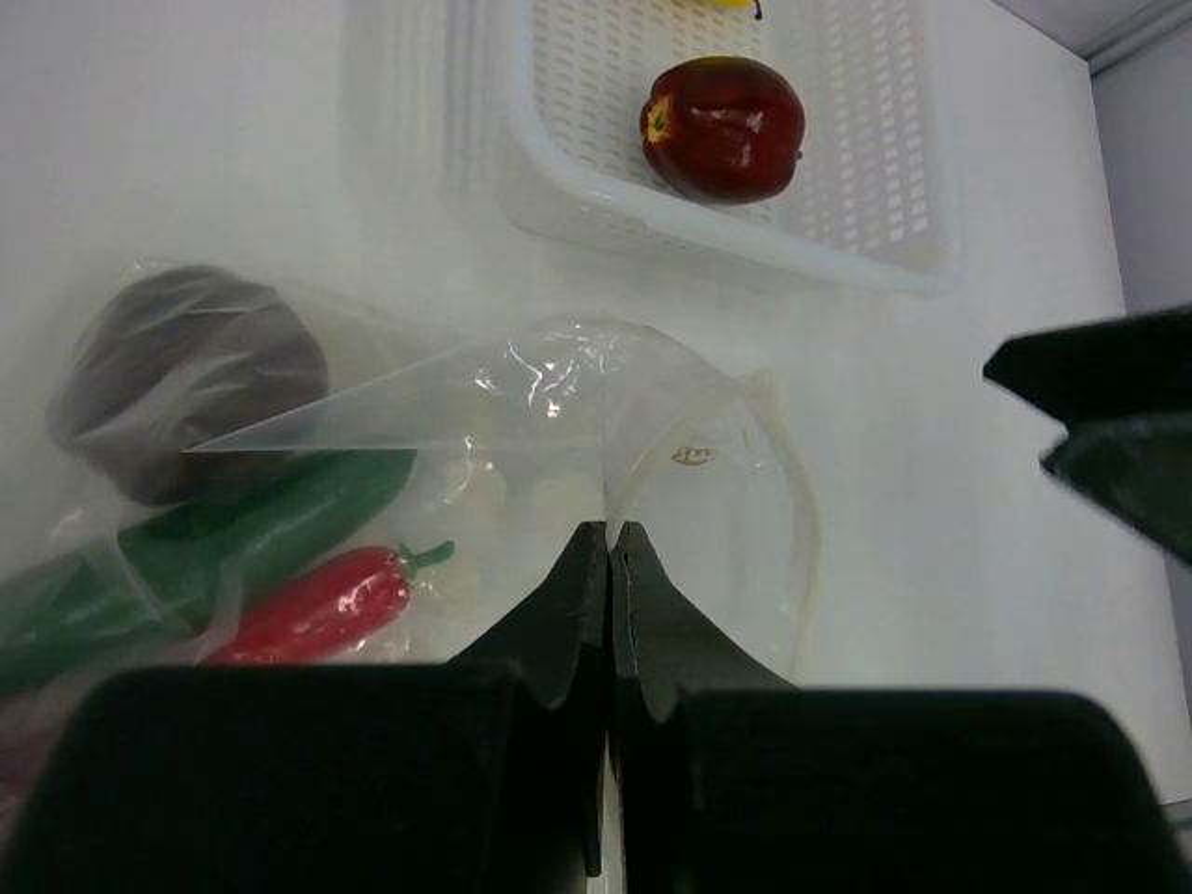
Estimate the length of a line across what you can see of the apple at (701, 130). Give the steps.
True size: about 8.8 cm
Edges: (641, 130), (803, 130)
Size in pixels = 803 - 641 = 162 px
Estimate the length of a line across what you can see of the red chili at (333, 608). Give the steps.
True size: about 3.4 cm
Edges: (312, 570), (353, 645)
Size in pixels = sqrt((353 - 312)^2 + (645 - 570)^2) = 85 px
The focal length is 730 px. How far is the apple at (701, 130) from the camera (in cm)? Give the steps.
Distance from the camera = focal length * true size / size in pixels = 730 * 8.8 / 162 = 39.7 cm
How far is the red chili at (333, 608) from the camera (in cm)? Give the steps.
Distance from the camera = focal length * true size / size in pixels = 730 * 3.4 / 85 = 29.2 cm
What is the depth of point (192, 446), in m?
0.259
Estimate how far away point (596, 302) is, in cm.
39.3
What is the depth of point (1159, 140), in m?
0.701
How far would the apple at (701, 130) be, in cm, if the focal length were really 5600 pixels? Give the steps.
Distance from the camera = focal length * true size / size in pixels = 5600 * 8.8 / 162 = 304.2 cm
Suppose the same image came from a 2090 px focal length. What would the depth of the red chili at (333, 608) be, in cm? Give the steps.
Distance from the camera = focal length * true size / size in pixels = 2090 * 3.4 / 85 = 83.6 cm
